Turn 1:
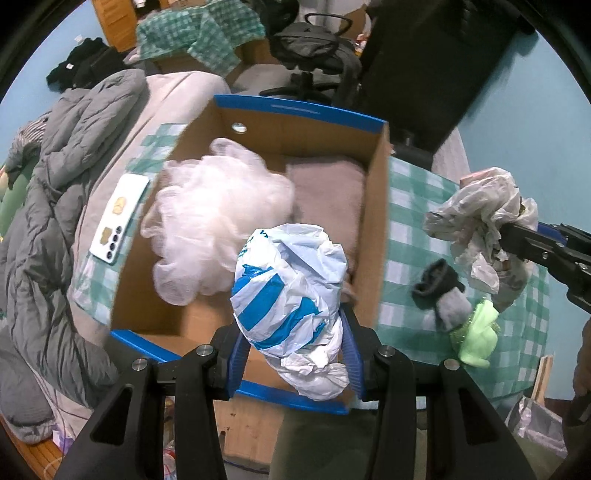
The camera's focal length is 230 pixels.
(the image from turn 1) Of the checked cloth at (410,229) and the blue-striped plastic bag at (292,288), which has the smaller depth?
blue-striped plastic bag
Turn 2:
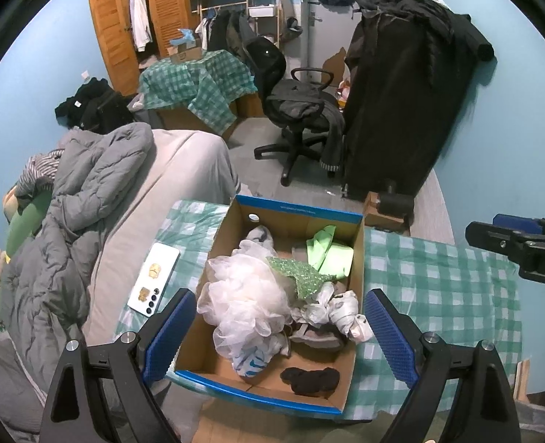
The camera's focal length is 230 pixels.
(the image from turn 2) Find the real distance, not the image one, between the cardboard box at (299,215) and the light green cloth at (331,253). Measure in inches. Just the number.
3.6
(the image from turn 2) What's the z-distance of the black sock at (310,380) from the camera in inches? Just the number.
10.7
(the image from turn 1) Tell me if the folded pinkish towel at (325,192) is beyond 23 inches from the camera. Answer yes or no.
no
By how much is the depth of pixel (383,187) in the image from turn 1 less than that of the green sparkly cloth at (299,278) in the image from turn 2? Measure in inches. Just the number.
3.1
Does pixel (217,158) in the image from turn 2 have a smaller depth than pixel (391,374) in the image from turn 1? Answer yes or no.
no
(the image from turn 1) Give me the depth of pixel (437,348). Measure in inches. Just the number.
10.1
